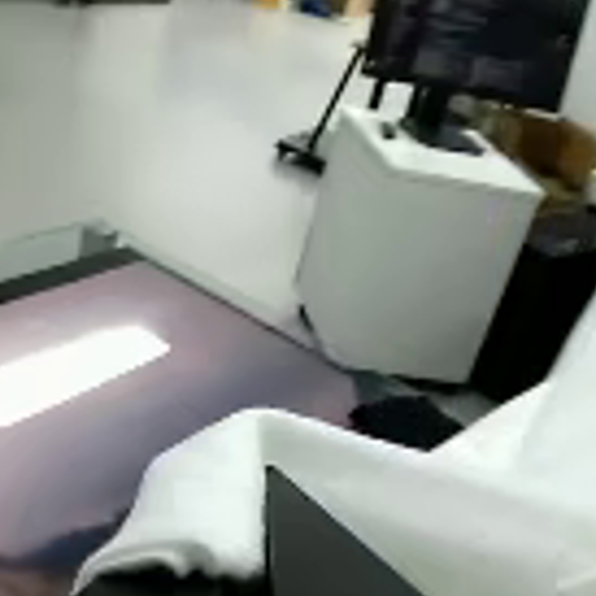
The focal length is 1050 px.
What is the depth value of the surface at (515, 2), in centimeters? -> 224.3
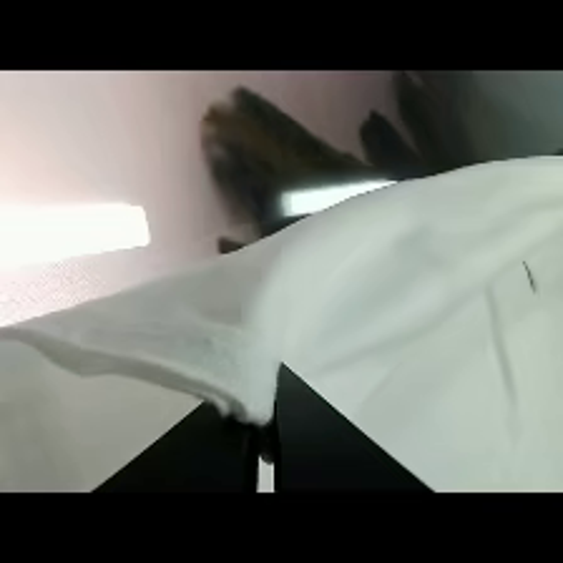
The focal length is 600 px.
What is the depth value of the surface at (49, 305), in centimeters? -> 25.2
